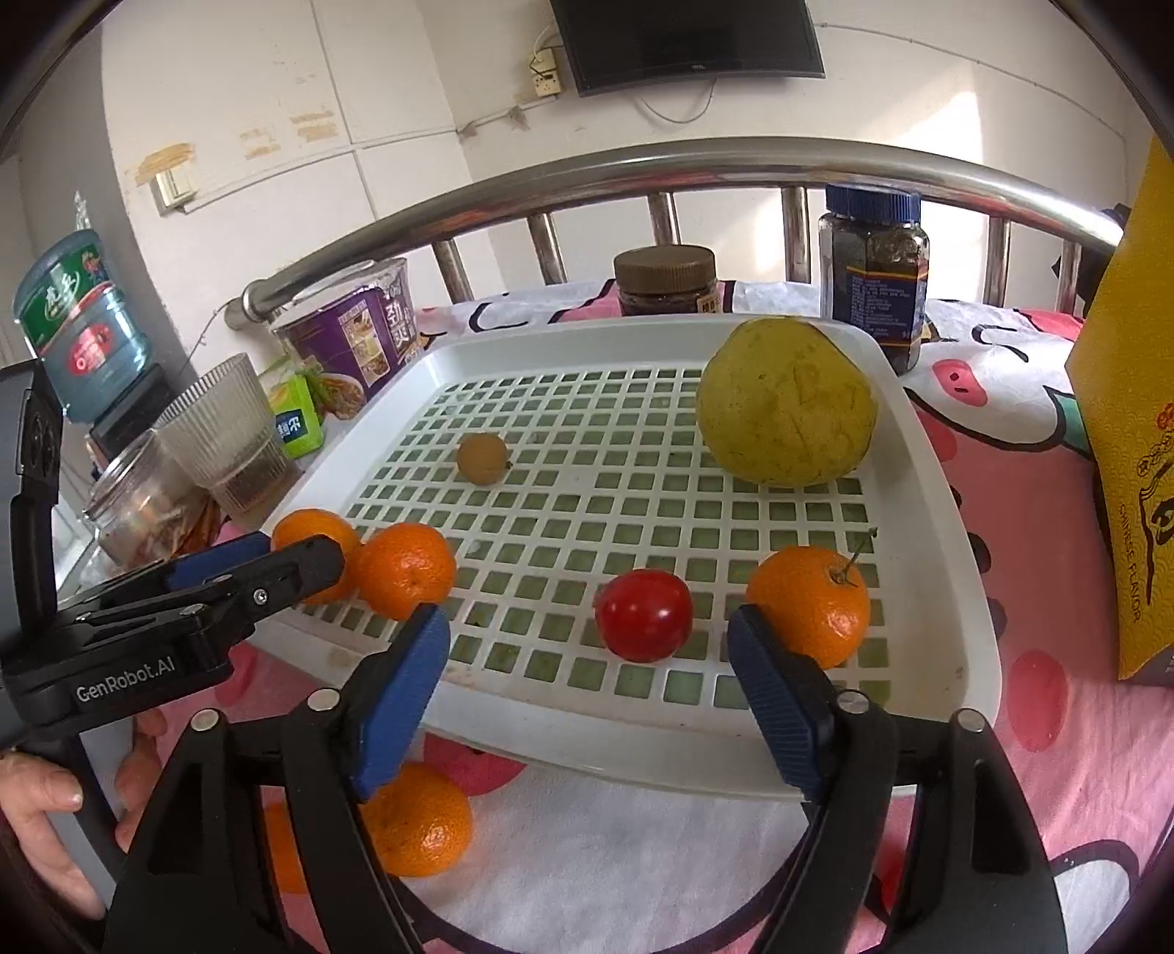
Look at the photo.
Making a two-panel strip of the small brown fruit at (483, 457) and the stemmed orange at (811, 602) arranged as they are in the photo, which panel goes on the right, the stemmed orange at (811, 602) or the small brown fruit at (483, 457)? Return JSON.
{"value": "the stemmed orange"}
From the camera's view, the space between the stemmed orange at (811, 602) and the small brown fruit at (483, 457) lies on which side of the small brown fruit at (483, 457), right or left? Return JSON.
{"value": "right"}
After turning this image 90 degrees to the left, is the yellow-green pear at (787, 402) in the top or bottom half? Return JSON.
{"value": "top"}
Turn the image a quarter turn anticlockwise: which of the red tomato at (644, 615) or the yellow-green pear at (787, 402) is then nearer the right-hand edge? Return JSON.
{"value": "the red tomato"}
